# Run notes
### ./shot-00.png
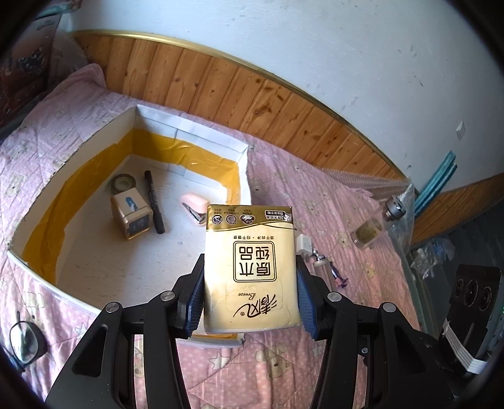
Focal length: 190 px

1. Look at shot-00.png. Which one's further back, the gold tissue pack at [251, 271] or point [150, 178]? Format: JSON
{"answer": "point [150, 178]"}
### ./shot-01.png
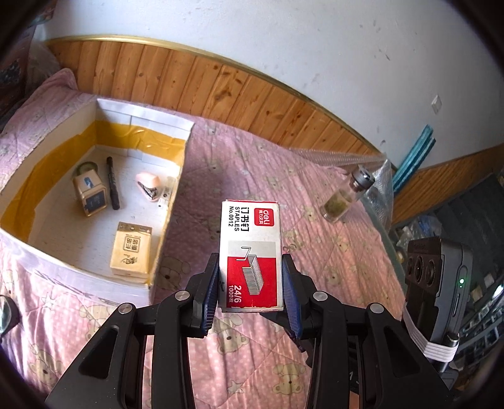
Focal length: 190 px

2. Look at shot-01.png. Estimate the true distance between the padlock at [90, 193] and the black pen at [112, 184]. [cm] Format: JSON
{"answer_cm": 7.0}
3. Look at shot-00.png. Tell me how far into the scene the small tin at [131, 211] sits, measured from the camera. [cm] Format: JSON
{"answer_cm": 22.5}
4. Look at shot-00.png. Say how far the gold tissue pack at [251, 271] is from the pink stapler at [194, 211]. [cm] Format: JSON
{"answer_cm": 23.7}
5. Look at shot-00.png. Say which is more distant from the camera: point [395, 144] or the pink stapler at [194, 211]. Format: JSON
{"answer": "point [395, 144]"}
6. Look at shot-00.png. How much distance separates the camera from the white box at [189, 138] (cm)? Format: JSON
{"answer_cm": 31.7}
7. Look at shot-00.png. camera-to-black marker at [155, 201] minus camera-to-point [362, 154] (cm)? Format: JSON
{"answer_cm": -39.3}
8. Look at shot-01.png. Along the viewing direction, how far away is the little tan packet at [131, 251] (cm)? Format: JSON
{"answer_cm": 22.0}
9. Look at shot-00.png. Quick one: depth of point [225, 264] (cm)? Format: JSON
{"answer_cm": 9.8}
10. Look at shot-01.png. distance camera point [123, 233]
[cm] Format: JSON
{"answer_cm": 22.8}
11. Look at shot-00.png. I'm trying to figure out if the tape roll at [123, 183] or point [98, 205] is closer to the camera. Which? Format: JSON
{"answer": "point [98, 205]"}
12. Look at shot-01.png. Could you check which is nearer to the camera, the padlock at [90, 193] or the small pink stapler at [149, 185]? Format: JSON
{"answer": "padlock"}
